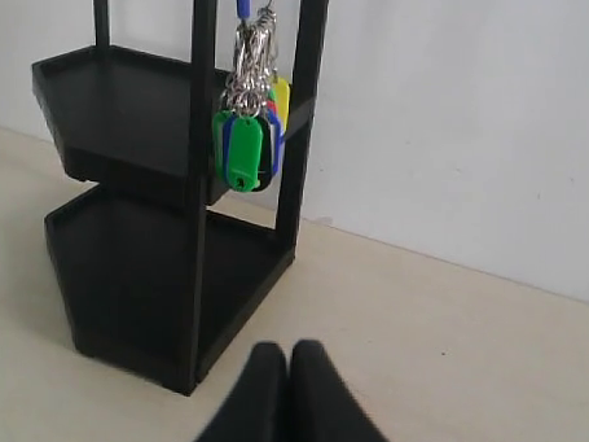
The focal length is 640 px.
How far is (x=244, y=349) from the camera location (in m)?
0.541

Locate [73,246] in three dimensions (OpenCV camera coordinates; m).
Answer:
(-0.215, 0.025, 0.623)

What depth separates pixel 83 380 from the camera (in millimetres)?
490

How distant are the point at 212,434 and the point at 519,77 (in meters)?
0.580

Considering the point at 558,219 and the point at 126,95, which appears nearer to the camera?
the point at 126,95

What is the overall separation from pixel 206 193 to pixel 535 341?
36.1cm

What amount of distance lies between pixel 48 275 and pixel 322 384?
0.559 metres

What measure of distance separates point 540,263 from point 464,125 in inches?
6.59

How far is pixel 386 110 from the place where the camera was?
661 millimetres

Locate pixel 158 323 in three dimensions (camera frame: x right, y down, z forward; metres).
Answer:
(-0.114, 0.086, 0.537)

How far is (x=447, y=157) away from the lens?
65.7cm

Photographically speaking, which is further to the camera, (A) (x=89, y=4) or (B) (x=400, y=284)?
(A) (x=89, y=4)

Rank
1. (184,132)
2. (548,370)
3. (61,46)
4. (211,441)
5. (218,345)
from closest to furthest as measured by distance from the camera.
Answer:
(211,441) → (184,132) → (218,345) → (548,370) → (61,46)

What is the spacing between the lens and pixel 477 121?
0.629 meters

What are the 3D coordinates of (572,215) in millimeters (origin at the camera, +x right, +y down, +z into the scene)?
(274, -5, 632)

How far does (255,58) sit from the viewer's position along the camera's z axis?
38.2 cm

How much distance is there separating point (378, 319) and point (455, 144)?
19.5cm

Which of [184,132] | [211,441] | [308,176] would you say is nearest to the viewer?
[211,441]

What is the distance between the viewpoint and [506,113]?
61.5 cm

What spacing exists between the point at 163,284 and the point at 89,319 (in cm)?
7.9

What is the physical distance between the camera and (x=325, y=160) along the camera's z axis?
2.343 ft

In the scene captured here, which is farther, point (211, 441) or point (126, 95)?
point (126, 95)

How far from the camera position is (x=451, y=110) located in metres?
0.635
